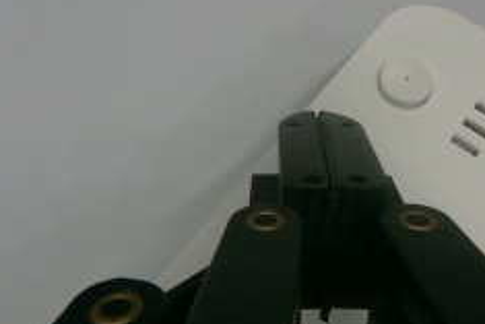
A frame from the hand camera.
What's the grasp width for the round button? 1.4 cm
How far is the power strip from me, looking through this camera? 11.7 cm
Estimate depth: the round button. 12.0 cm
